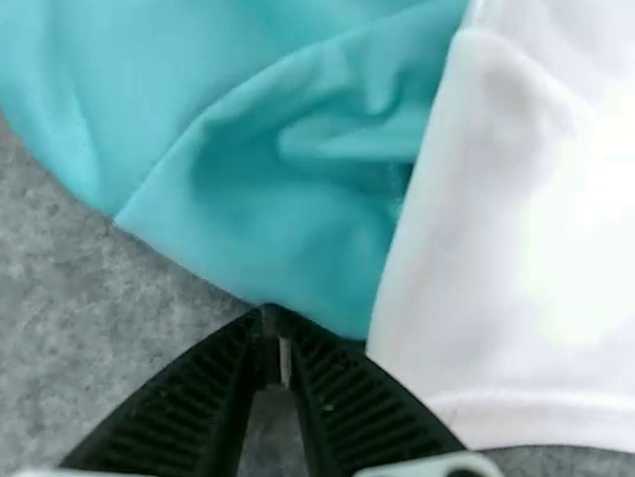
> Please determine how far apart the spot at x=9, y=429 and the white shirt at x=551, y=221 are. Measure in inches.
6
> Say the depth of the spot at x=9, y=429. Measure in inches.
5
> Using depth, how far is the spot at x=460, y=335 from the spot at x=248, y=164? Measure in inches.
3
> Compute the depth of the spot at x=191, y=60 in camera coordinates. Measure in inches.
5
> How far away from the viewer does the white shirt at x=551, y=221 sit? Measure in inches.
6
